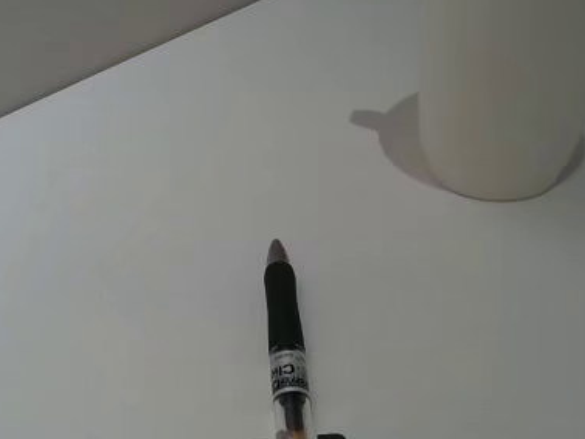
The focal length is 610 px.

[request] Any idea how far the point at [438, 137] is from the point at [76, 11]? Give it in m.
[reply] 0.220 metres
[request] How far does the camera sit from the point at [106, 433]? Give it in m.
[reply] 0.196 metres
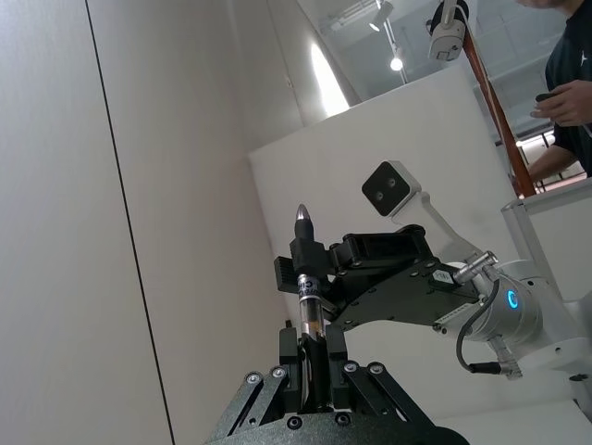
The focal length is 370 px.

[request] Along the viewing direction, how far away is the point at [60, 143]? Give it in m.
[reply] 0.457 metres
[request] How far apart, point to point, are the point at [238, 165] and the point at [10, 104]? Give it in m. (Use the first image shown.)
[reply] 0.147 metres
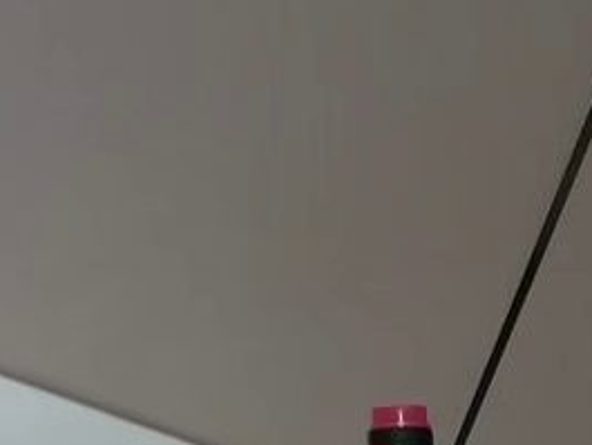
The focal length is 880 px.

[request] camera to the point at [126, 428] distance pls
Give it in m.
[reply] 0.416 metres
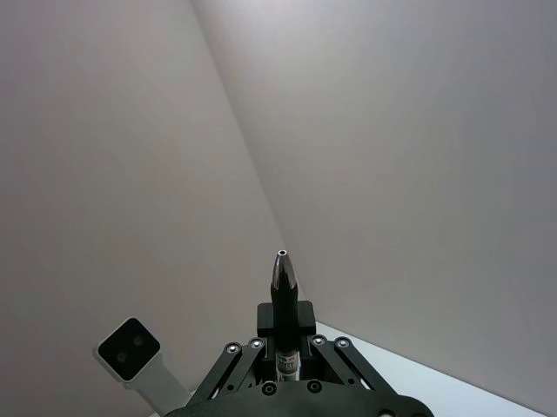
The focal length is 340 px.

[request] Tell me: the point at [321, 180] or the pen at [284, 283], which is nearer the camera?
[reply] the pen at [284, 283]
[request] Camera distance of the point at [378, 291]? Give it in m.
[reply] 0.658 metres
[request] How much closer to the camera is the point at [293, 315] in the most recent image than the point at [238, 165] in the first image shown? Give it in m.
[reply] 0.163 metres
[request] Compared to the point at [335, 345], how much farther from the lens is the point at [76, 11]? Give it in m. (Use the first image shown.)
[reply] 0.128 metres
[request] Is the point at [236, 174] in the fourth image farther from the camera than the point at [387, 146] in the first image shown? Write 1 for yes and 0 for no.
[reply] 1
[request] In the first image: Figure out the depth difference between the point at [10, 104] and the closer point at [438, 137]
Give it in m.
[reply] 0.075 metres
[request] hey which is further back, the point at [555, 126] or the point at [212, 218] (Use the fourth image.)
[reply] the point at [212, 218]
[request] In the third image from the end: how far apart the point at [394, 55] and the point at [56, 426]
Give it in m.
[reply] 3.435 metres
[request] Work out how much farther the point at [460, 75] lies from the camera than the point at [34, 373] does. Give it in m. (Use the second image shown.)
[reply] 0.403 metres
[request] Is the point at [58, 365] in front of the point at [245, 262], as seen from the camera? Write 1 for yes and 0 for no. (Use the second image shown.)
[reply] 1
